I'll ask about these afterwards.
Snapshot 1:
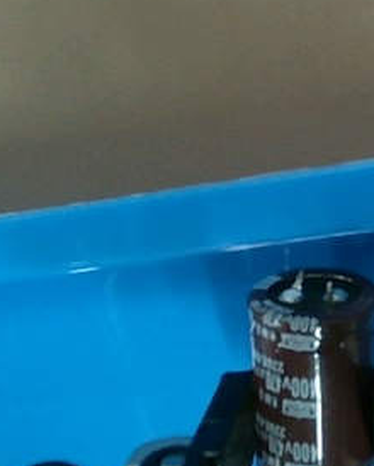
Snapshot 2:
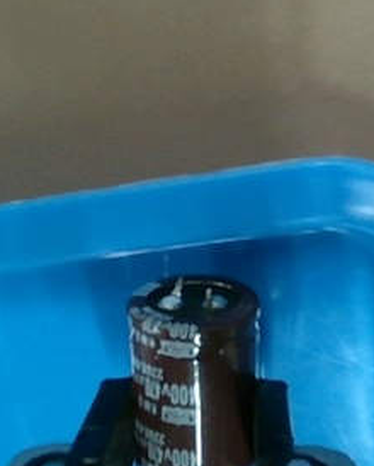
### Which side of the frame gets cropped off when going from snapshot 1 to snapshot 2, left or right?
Left

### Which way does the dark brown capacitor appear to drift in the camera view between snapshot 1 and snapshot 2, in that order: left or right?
Left

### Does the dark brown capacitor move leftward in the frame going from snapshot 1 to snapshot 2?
Yes

